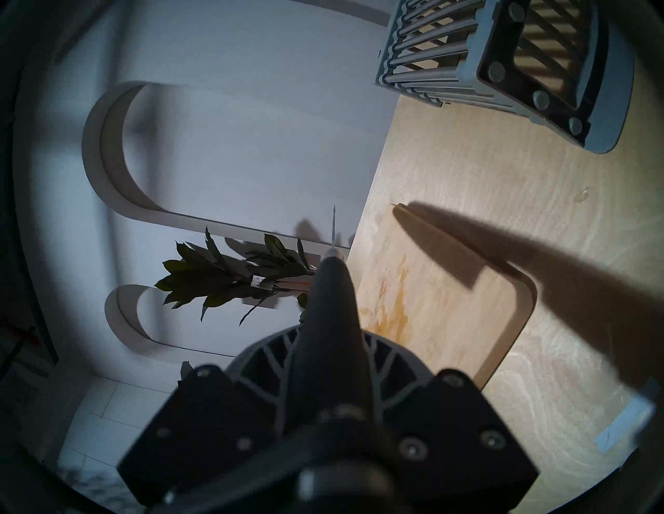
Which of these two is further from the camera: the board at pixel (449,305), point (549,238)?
the board at pixel (449,305)
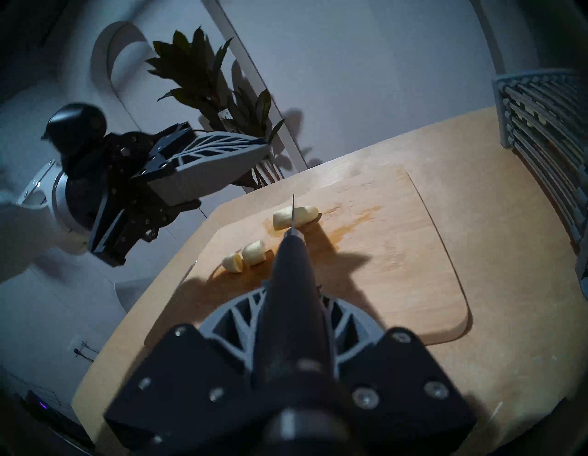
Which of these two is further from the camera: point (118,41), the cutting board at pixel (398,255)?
point (118,41)
